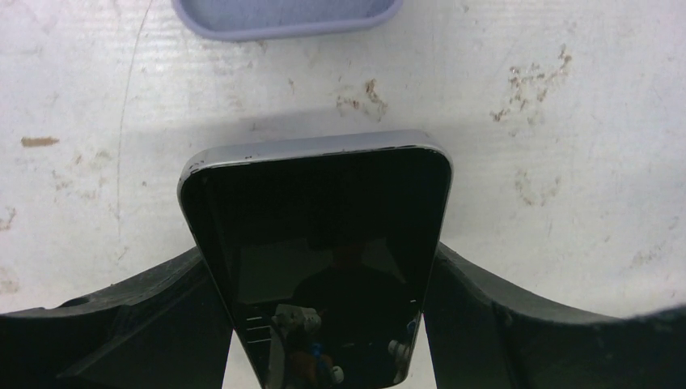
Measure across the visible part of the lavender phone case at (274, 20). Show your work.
Actual size: about 6.8 cm
Edges: (181, 20), (387, 20)
Size in pixels = 387 - 181 = 206 px
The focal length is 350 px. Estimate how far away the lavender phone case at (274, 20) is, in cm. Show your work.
Distance from the camera = focal length * actual size / size in pixels = 350 * 6.8 / 206 = 11.6 cm
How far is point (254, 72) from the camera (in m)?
0.128
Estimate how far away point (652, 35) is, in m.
0.141
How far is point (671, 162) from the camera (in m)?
0.167
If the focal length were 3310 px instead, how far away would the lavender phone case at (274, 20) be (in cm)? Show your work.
Distance from the camera = focal length * actual size / size in pixels = 3310 * 6.8 / 206 = 109.3 cm
